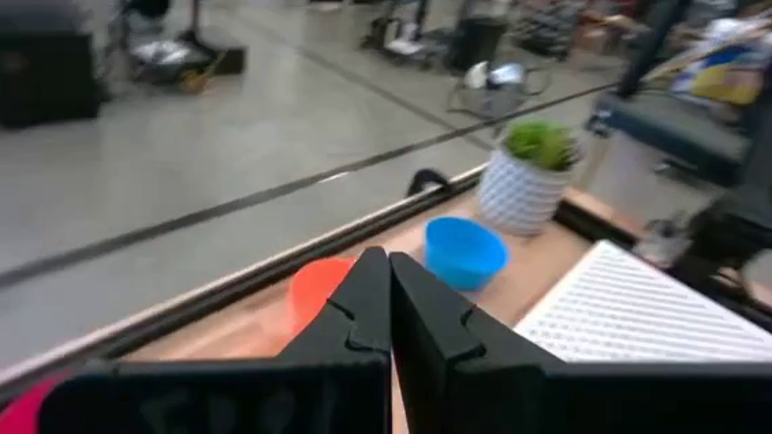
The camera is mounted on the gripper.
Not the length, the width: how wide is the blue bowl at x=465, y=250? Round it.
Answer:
~4 in
